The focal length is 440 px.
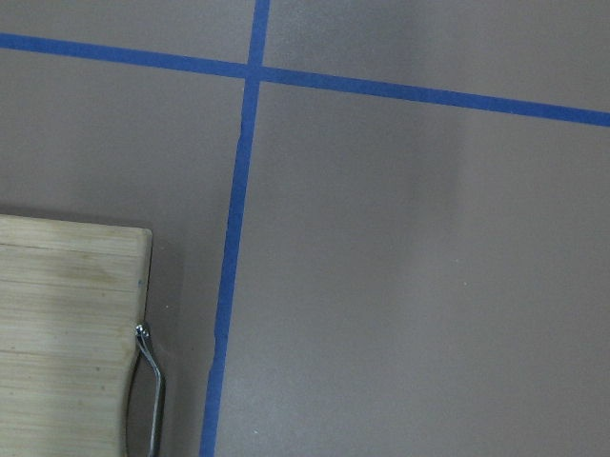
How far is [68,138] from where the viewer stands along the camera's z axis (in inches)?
11.91

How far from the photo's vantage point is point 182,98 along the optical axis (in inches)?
12.11

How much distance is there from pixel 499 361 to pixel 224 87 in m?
0.277

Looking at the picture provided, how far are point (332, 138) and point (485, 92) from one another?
117mm

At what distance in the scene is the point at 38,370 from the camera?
0.923 feet

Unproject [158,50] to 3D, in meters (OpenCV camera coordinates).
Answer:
(-0.103, -0.123, 0.307)

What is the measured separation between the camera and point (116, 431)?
0.929 ft

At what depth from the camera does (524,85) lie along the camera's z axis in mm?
322

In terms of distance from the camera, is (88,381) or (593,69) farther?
(593,69)

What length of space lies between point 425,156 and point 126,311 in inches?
9.06

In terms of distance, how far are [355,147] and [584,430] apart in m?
0.265

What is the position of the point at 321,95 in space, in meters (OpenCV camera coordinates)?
(0.011, -0.094, 0.313)

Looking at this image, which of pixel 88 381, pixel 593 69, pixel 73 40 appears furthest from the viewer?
pixel 593 69

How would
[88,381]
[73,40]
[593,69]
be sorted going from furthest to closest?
[593,69] → [73,40] → [88,381]

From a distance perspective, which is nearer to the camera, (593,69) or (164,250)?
(164,250)

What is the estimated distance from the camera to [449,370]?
1.030 feet

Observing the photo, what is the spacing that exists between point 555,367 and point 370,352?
13.6cm

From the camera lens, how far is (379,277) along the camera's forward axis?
313mm

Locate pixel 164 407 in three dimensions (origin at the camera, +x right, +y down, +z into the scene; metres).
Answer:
(-0.097, 0.123, 0.302)

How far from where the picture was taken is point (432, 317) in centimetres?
31.4

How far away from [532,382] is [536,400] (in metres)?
0.013

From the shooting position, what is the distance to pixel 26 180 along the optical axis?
0.300 meters
